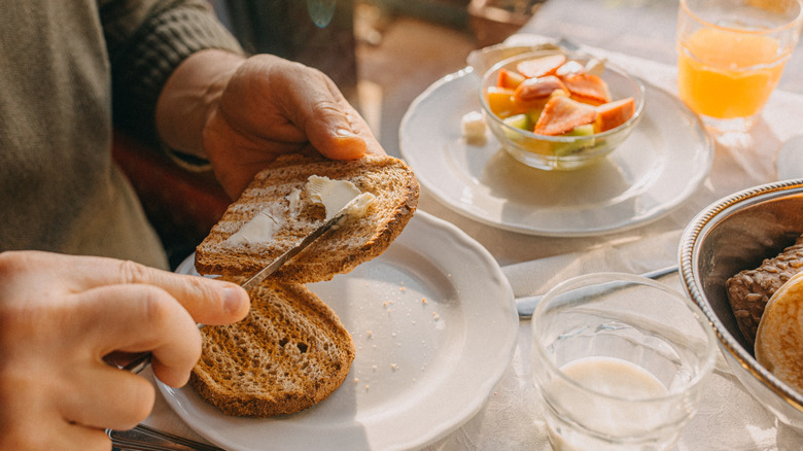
Pixel <107, 275> is at a depth of 36.8 centimetres.
The distance between the lens and the white ceramic plate @ <554, 195> is 54.6 centimetres.
The range from the camera to the slice of toast @ <310, 217> is 47.0 centimetres.
The camera depth at the glass bowl @ <562, 143> is 53.4 centimetres.
From where the picture was taken, the glass bowl of fruit @ <560, 108> is about 54.6 centimetres away.
